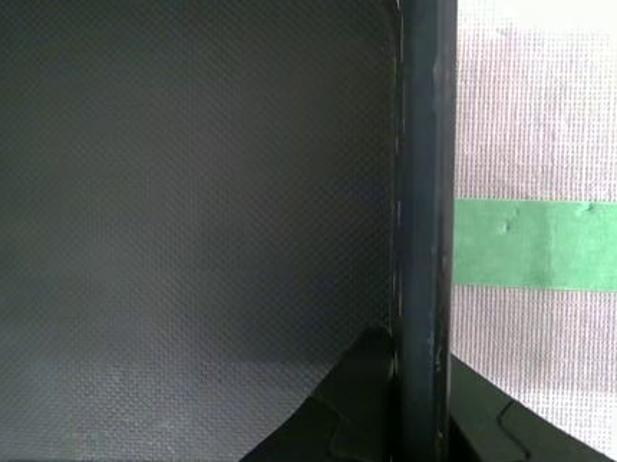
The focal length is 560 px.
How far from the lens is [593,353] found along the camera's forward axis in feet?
0.359

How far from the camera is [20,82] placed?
4.98 inches

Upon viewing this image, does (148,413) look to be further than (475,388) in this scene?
Yes

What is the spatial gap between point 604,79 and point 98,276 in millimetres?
115

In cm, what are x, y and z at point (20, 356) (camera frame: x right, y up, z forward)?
(-6.5, -2.9, 12.8)

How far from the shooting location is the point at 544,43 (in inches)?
4.39

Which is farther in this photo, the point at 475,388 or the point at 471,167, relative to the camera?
the point at 471,167

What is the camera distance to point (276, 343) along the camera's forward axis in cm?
11.7

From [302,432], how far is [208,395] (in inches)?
2.43

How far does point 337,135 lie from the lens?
0.372 feet

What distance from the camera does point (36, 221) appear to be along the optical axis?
0.126 metres

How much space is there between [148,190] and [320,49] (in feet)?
0.154

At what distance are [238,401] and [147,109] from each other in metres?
0.065

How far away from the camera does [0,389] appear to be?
0.130 m

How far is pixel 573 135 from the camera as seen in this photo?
110 millimetres

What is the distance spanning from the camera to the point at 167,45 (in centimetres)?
12.0

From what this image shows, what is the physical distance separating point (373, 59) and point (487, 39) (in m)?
0.025

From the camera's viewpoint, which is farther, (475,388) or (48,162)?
(48,162)

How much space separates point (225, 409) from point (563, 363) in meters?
0.072

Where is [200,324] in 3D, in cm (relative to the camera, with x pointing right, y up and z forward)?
(-2.3, -2.0, 12.0)

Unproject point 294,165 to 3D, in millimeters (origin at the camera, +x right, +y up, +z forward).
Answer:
(-3, 13, 115)
